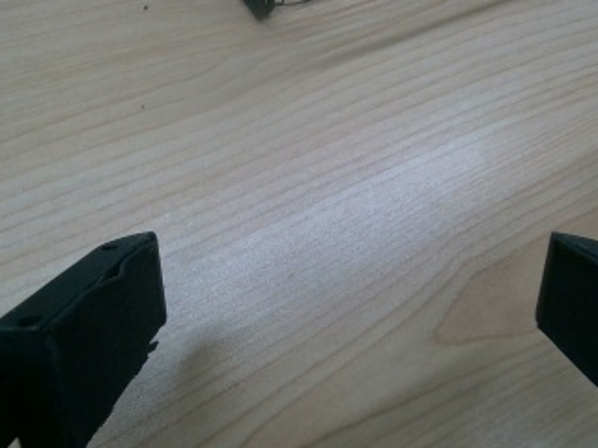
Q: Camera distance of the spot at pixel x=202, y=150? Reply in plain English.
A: 0.143 m.
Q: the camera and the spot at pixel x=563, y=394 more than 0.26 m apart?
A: no
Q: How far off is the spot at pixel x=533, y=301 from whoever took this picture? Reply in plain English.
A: The depth is 0.119 m.
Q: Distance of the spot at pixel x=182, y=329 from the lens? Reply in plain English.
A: Close to 0.114 m.
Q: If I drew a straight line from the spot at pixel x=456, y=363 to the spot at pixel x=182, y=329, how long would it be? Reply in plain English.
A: My estimate is 0.077 m.
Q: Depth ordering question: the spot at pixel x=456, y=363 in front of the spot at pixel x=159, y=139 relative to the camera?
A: yes
